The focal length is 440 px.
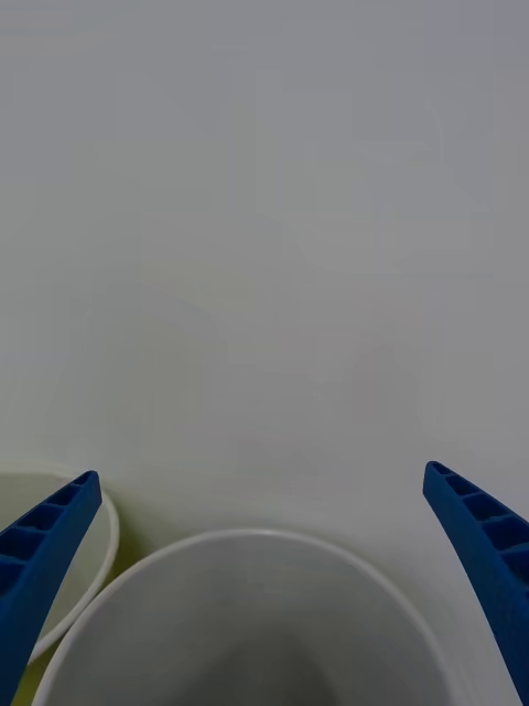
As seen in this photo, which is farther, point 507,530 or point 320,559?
point 320,559

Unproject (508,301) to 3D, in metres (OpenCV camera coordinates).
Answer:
(0.143, -0.031, 0.247)

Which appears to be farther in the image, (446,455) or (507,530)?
(446,455)

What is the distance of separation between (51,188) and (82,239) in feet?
0.137

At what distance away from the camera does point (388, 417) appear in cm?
27.7

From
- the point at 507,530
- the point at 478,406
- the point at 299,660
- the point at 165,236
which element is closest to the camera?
the point at 507,530

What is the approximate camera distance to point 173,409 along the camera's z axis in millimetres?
316

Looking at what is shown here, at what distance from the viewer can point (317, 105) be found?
25.0cm

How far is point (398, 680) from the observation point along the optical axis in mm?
249

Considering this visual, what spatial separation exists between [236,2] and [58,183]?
0.530 ft

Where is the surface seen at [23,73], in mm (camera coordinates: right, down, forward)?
(-159, -190, 287)

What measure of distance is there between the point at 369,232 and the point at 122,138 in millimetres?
174

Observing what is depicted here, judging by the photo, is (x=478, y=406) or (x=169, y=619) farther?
(x=169, y=619)

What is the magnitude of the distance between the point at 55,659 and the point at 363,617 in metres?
0.182

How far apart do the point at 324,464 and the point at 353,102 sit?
0.223 m

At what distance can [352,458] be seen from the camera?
286 mm

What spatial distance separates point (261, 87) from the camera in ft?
0.844

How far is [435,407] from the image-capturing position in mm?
272

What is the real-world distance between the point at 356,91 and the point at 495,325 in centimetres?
15.6

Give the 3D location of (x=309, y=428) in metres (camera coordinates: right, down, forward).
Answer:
(0.032, 0.048, 0.287)

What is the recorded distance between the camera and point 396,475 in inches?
11.16

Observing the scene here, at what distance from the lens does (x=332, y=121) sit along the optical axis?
250 millimetres

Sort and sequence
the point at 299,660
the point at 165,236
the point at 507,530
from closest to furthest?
the point at 507,530, the point at 165,236, the point at 299,660
